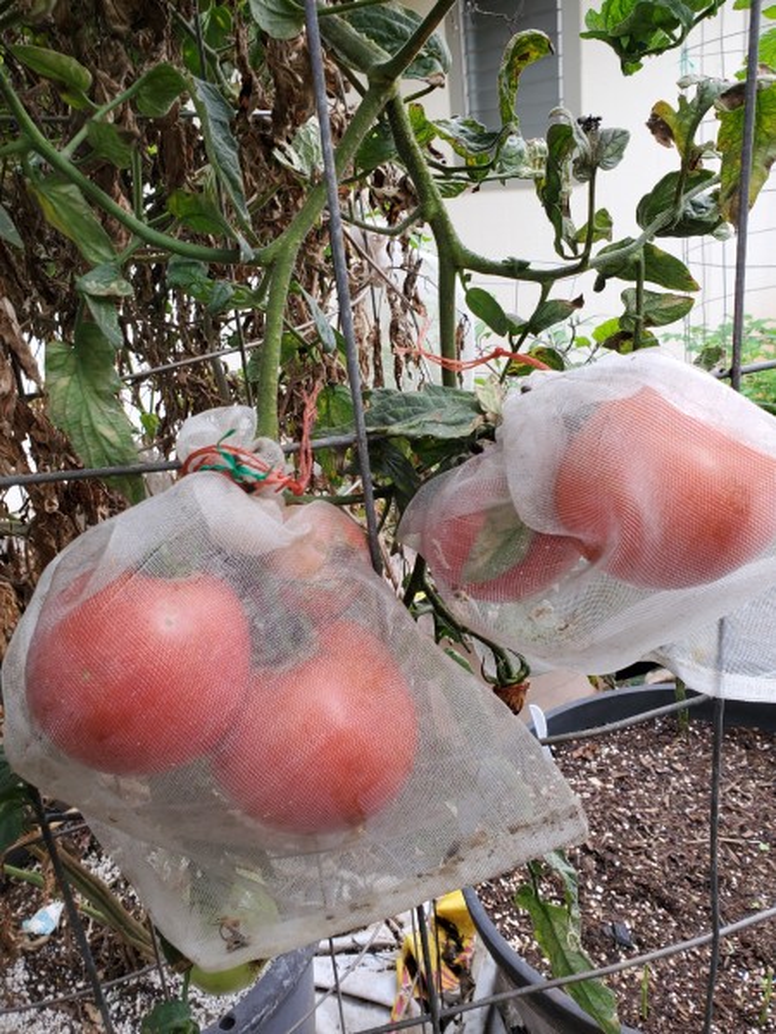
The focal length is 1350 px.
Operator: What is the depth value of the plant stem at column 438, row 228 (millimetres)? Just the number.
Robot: 607
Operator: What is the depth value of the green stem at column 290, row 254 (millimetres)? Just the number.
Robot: 561
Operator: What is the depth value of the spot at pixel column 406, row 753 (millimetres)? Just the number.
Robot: 497
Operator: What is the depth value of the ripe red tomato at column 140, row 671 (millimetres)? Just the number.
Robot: 463
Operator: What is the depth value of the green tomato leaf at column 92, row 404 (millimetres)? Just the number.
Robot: 571
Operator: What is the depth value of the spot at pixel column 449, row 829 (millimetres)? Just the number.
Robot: 519
